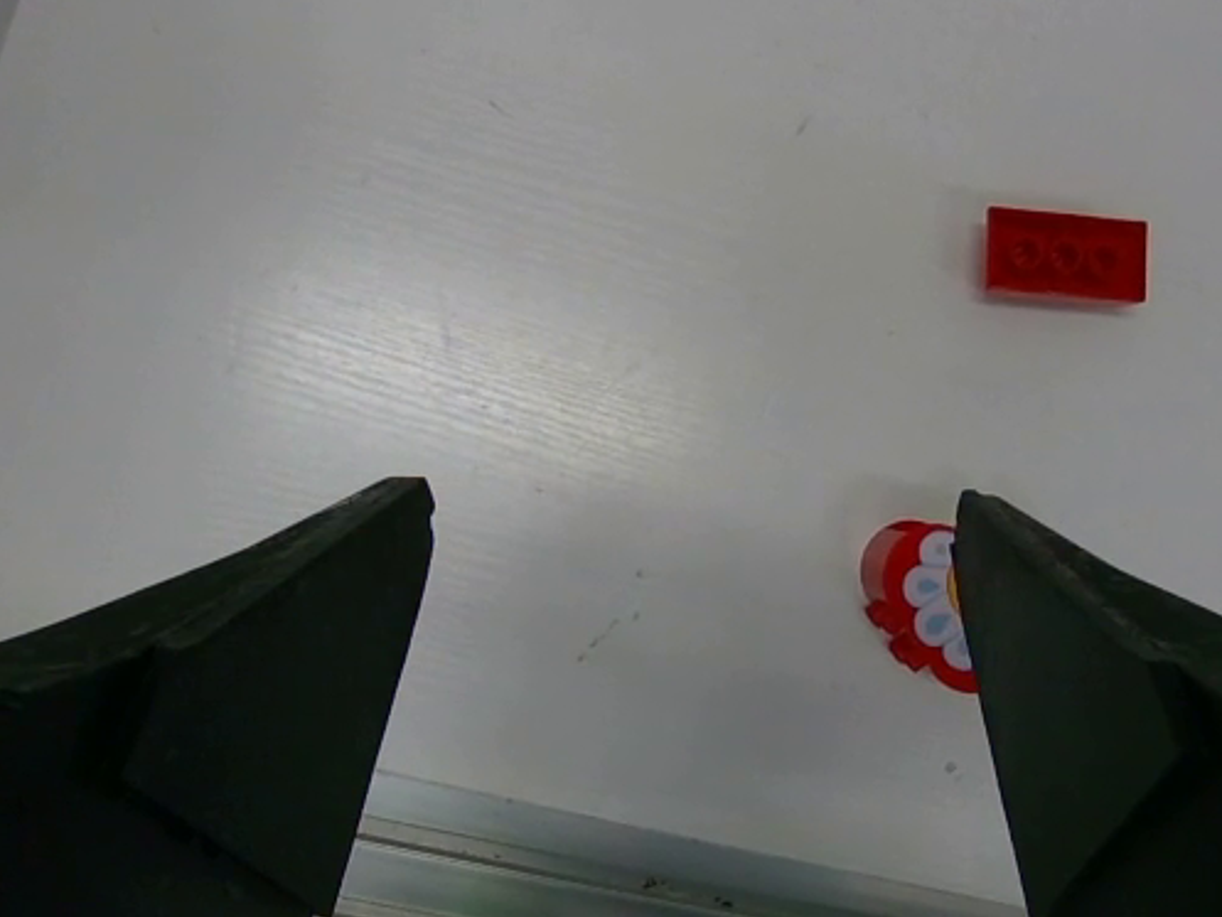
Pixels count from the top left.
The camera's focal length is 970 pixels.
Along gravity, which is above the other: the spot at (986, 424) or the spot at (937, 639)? Of the spot at (986, 424) and the spot at (937, 639), the spot at (937, 639) is higher.
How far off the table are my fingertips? The tool tip's height over the table is 211 mm.
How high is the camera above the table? The camera is 361 mm above the table.
